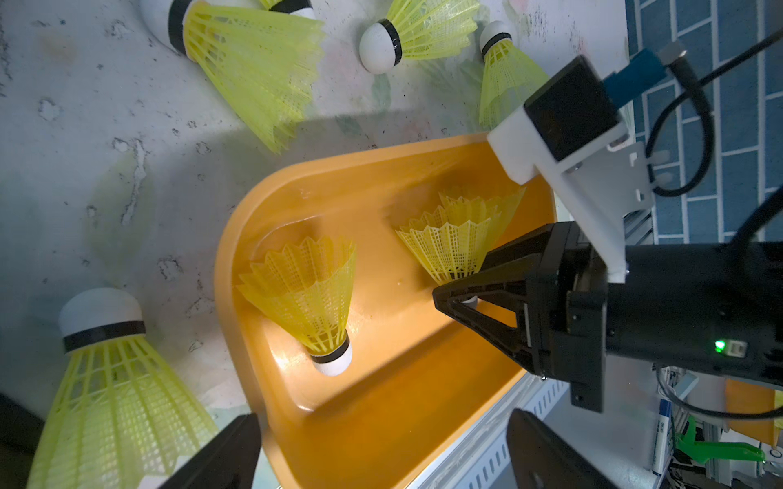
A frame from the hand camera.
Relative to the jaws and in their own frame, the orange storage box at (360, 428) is 2 centimeters left, 9 centimeters down and 5 centimeters forward.
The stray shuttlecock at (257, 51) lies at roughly 13 centimeters from the camera.
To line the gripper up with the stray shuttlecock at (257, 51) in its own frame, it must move 11 centimeters up.
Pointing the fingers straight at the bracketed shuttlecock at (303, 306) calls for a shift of 4 centimeters left and 1 centimeter up.
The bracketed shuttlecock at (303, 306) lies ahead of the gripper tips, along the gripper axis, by 5 centimeters.
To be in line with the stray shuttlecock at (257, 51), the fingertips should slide 6 centimeters left.
